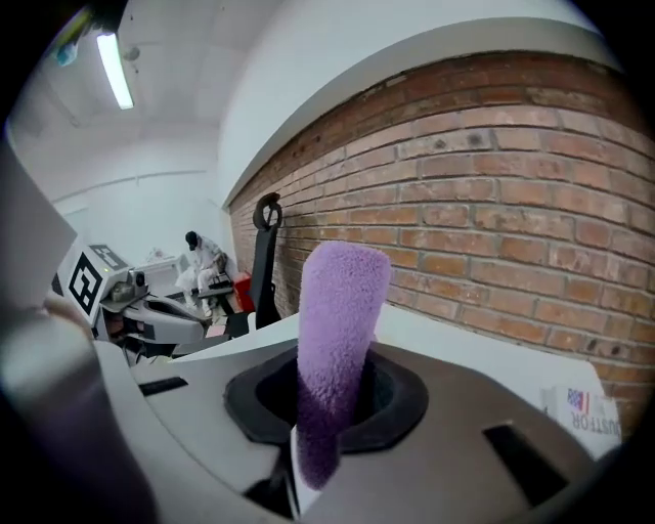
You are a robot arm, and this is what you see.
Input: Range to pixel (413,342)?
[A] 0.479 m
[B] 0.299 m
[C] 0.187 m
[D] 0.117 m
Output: [B] 0.299 m
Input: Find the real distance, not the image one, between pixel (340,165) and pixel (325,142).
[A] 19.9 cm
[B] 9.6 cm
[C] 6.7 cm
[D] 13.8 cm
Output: [D] 13.8 cm
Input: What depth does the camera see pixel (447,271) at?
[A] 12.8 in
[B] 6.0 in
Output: [A] 12.8 in
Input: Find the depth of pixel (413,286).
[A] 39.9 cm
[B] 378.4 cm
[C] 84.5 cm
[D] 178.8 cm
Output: [A] 39.9 cm
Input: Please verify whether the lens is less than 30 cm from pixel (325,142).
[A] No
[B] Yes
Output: [A] No
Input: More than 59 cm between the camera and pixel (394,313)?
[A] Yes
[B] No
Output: [B] No
